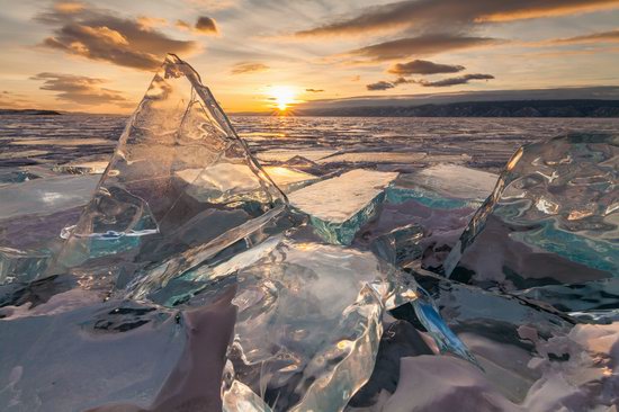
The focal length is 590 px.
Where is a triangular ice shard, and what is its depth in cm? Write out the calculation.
Position in the image: (163, 185)
Opposite edges: (64, 268), (226, 117)
Size in pixels = √((226 − 64)² + (268 − 117)²) = 221 px
True size ≈ 75.0 cm
Distance from the camera = focal length × true size ÷ size in pixels = 590 × 75.0 ÷ 221 = 200.2 cm
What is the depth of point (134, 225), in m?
1.929
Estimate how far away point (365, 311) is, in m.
1.319
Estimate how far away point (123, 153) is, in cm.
200.6
